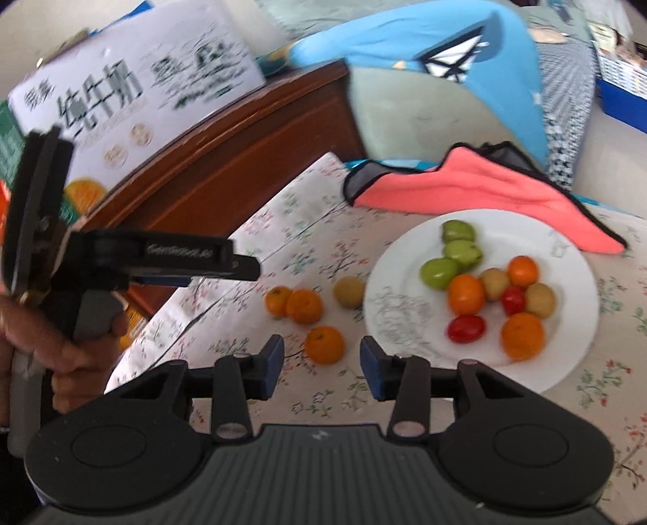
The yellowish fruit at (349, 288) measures 3cm across.
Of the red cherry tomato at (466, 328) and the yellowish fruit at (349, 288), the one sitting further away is the yellowish fruit.
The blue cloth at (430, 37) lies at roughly 27cm from the camera.
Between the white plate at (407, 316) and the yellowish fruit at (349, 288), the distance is 6cm.
